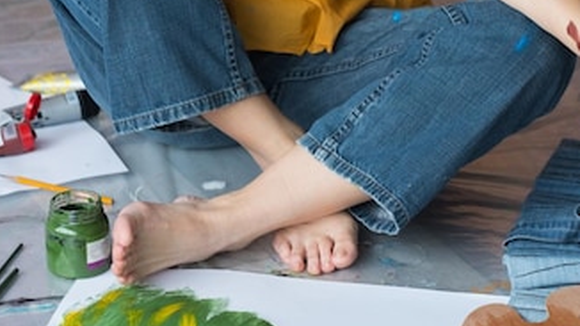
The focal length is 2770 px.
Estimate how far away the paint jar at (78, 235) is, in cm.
255.4
